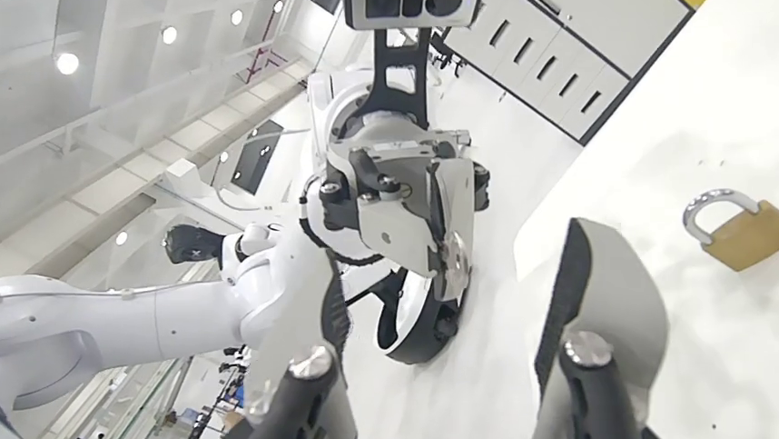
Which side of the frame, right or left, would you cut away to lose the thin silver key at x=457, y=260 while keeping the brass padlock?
left

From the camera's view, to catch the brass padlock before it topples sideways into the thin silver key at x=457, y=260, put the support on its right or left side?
left

